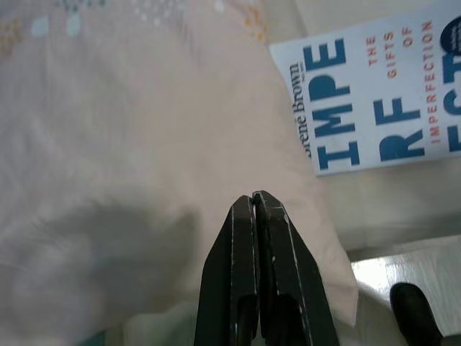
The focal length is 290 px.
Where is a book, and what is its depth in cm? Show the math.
Pixel: (374, 101)
Edges: (365, 24), (402, 163)
Apparent span = √((402 − 365)² + (163 − 24)²) = 144 px
Actual span ≈ 14.7 cm
Depth = focal length × actual span / apparent span = 290 × 14.7 / 144 = 29.6 cm
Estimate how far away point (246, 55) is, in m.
0.277
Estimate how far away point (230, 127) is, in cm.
24.5
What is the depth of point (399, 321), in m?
0.639
